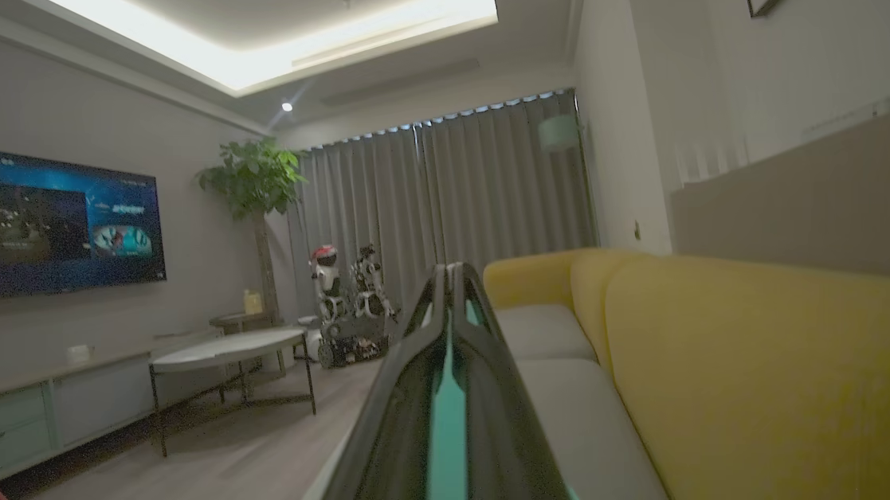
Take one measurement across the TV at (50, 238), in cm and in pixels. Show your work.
Real span: about 71.4 cm
Opposite edges: (50, 160), (50, 293)
Span in the image = 293 - 160 = 133 px
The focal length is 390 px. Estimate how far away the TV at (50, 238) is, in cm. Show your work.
Depth = focal length * real span / span in the image = 390 * 71.4 / 133 = 209.4 cm
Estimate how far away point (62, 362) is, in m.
2.004
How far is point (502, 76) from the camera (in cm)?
367.5
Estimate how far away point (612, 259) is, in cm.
161.7
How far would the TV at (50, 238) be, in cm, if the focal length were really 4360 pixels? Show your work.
Depth = focal length * real span / span in the image = 4360 * 71.4 / 133 = 2340.6 cm
